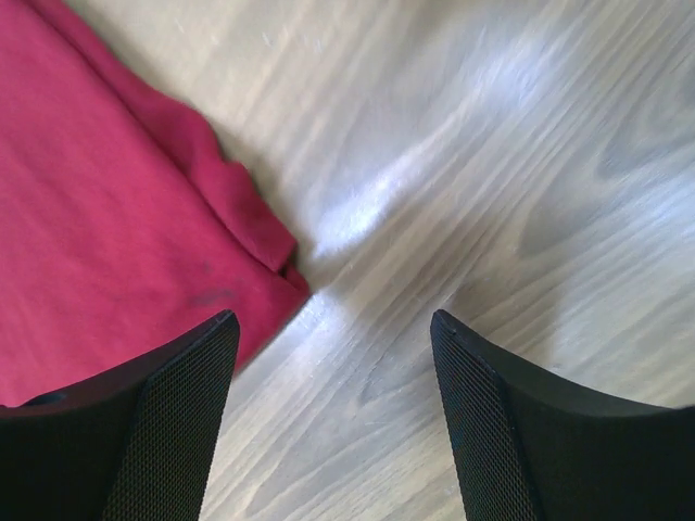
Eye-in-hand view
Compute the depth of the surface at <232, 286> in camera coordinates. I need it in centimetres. 16.8 centimetres.
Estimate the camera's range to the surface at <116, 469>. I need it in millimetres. 73 millimetres.
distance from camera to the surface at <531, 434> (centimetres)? 6.6 centimetres.
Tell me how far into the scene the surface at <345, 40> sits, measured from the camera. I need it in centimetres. 15.5 centimetres.
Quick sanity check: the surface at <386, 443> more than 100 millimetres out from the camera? Yes.
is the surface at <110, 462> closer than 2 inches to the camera No.
